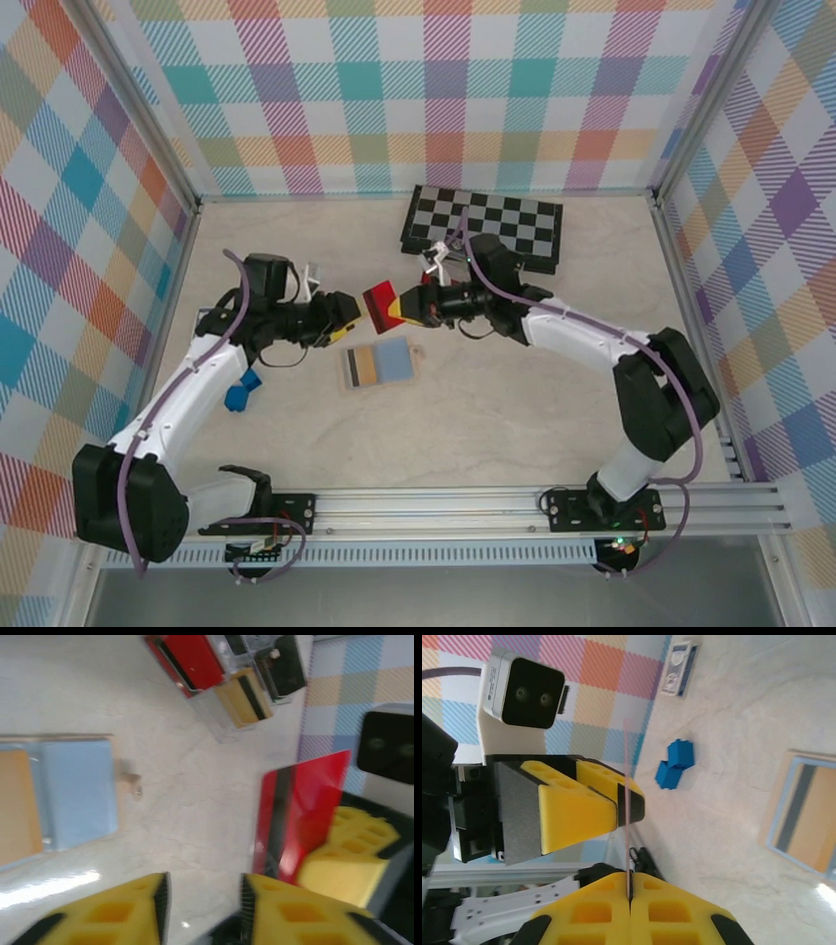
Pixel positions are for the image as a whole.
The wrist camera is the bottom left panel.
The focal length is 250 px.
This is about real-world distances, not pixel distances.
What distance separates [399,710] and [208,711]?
266 mm

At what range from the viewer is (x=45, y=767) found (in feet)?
0.680

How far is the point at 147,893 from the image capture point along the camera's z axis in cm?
7.3

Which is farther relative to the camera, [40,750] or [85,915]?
[40,750]

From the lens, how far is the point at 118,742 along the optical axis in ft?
0.878

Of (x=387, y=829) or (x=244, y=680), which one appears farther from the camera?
(x=244, y=680)

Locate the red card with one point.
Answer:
[304,809]

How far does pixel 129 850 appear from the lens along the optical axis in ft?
0.977

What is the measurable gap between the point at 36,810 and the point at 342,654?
2.805 feet

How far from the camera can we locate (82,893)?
256 mm

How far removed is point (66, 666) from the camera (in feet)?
0.714

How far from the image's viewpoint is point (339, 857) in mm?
119

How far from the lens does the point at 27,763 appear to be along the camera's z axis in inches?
7.77

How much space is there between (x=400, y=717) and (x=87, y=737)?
0.801 feet

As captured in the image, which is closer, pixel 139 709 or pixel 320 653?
pixel 139 709

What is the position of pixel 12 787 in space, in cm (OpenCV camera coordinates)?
(-14.6, -0.3, 19.1)

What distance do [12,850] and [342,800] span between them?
9.85 inches

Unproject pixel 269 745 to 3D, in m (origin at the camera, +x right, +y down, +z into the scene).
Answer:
(0.150, -0.103, 0.572)
